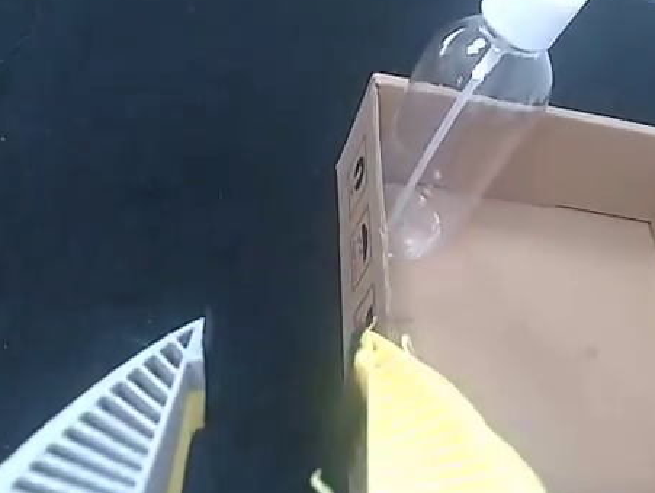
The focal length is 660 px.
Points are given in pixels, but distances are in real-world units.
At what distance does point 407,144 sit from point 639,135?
4.38 inches

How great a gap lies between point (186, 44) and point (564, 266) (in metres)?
0.20

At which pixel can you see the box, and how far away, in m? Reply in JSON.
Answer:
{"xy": [590, 323], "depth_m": 0.281}

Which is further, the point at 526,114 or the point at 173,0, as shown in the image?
the point at 173,0

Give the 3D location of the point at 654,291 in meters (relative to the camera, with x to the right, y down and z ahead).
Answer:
(0.142, 0.019, 0.300)

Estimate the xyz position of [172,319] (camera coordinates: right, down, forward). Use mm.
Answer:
(-55, 26, 230)

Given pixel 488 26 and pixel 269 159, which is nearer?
pixel 488 26

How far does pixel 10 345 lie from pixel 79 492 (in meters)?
0.14

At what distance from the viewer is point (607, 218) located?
0.32m

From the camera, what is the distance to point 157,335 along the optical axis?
22.5 centimetres

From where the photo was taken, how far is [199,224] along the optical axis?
254mm

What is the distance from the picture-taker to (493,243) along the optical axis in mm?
290

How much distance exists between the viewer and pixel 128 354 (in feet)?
0.72

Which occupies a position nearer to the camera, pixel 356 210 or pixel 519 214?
pixel 356 210

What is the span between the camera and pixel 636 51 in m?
0.41

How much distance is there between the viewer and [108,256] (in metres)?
0.23

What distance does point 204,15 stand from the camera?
1.054 feet

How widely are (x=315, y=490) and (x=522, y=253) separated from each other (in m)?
0.14
